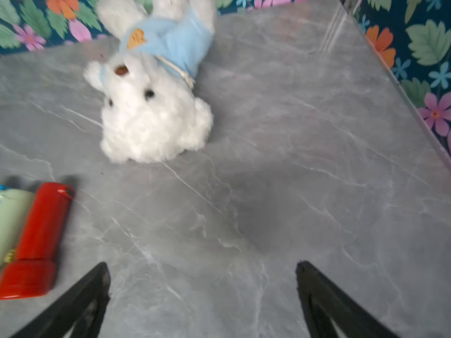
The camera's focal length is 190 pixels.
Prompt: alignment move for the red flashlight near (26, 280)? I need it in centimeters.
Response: left 18.2 centimetres, then down 10.3 centimetres

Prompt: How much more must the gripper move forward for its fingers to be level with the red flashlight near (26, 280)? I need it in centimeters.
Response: 6.3 centimetres

